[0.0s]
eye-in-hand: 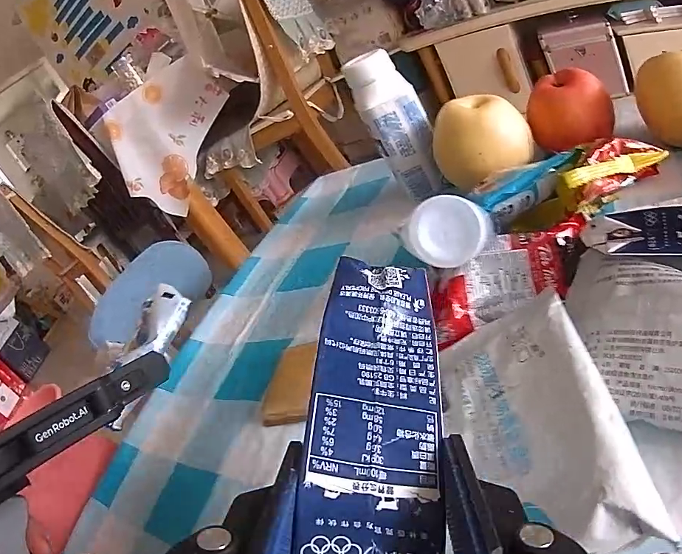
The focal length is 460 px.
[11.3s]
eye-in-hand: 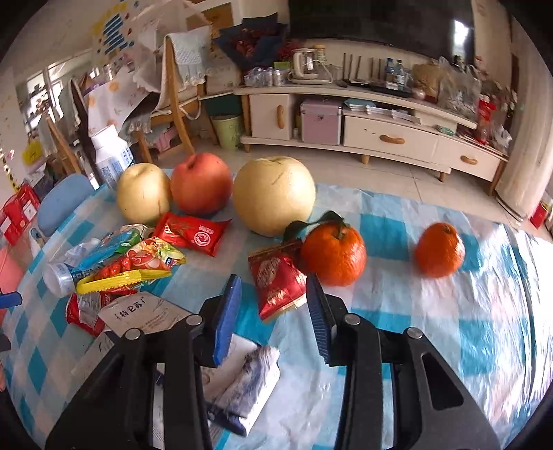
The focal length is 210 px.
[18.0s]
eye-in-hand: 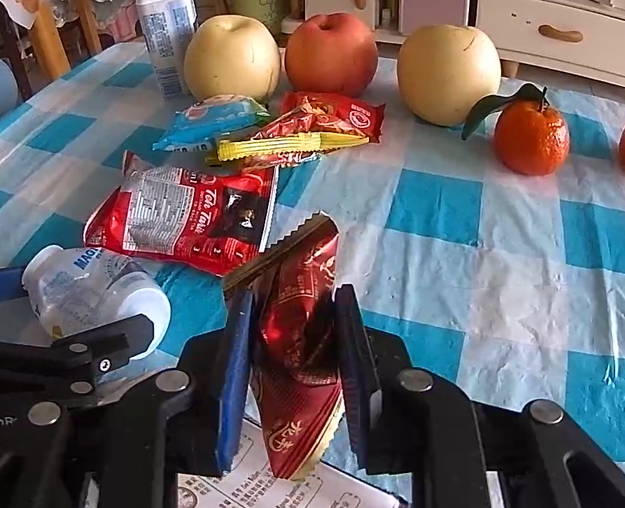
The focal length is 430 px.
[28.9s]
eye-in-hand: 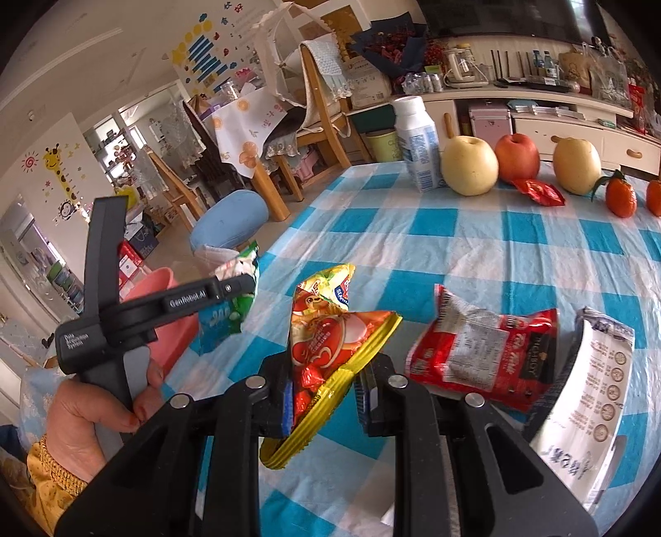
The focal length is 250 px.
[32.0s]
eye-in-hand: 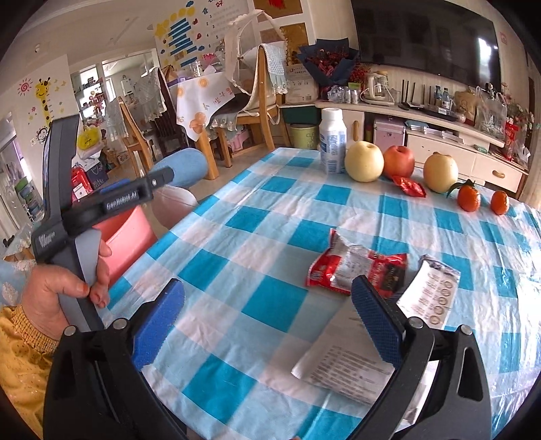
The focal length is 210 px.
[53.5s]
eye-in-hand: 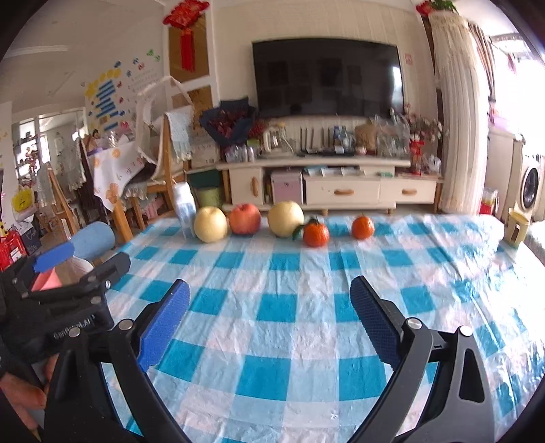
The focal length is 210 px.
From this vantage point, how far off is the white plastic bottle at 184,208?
465 mm

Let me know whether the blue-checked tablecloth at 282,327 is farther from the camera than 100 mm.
Yep

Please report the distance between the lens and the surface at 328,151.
1446 mm

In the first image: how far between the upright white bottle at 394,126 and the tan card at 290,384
221 mm

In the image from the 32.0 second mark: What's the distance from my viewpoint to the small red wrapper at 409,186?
309 mm

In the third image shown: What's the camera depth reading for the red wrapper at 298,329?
112 mm

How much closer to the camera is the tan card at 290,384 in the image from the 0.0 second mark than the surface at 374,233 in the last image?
156 mm

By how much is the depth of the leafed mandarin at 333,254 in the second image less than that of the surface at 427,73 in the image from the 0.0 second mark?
1222 mm

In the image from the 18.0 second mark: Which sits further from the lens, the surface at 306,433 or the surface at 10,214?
The surface at 10,214

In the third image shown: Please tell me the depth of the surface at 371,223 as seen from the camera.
251 mm

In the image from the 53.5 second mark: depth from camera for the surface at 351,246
404 mm

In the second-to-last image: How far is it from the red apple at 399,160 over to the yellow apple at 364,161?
81 mm

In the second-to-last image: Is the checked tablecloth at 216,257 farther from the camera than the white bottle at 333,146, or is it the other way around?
The white bottle

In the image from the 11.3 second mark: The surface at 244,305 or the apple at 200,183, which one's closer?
The surface at 244,305

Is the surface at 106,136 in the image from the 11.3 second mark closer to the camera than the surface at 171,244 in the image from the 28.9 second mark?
Yep

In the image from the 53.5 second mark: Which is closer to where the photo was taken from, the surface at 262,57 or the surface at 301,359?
The surface at 301,359

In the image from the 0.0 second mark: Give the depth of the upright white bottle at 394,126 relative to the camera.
358 mm

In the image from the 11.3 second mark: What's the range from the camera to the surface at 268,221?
189 mm

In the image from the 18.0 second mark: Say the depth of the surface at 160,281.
230 mm

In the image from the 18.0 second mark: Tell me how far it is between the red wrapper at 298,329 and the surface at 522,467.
66 mm

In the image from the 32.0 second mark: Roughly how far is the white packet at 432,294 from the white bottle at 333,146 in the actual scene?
320 mm

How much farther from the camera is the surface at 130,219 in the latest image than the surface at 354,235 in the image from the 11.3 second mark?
1395 mm

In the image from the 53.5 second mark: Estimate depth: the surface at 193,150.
1592 mm

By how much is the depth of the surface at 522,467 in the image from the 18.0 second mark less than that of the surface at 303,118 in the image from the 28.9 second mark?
1204 mm

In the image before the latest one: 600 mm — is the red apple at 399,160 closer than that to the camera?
Yep

